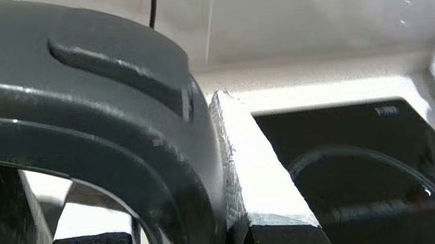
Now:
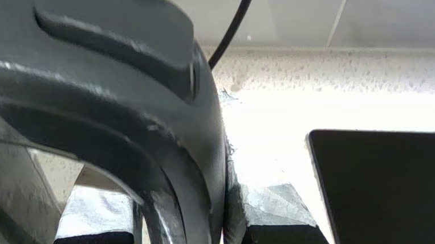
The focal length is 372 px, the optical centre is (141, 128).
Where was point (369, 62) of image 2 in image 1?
[233, 73]
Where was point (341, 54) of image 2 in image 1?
[216, 70]
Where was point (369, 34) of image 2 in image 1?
[229, 57]
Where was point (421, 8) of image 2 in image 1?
[252, 39]
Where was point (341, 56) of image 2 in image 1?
[216, 72]
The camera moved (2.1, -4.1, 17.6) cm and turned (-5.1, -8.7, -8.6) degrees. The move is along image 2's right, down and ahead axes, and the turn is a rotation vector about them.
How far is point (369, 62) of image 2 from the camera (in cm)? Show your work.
In image 1: (233, 73)
Lens distortion: small
With the camera's turn undone = (233, 73) rotated by (5.1, 8.7, 8.6) degrees = (308, 55)
Parallax in x = 308 − 369 = -61 px
Pixels from centre = 308 − 141 = 167 px
Depth = (focal length × move right − pixels from centre × move ahead) / parallax = (372 × 2.1 − 167 × 17.6) / (-61) = (781.2 − 2939.2) / (-61) = -2158 / (-61) = 35.4 cm
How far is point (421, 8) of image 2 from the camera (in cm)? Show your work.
In image 1: (252, 39)
Lens distortion: small
With the camera's turn undone = (252, 39) rotated by (5.1, 8.7, 8.6) degrees = (337, 20)
Parallax in x = 337 − 421 = -84 px
Pixels from centre = 337 − 141 = 196 px
Depth = (focal length × move right − pixels from centre × move ahead) / parallax = (372 × 2.1 − 196 × 17.6) / (-84) = (781.2 − 3449.6) / (-84) = -2668.4 / (-84) = 31.8 cm
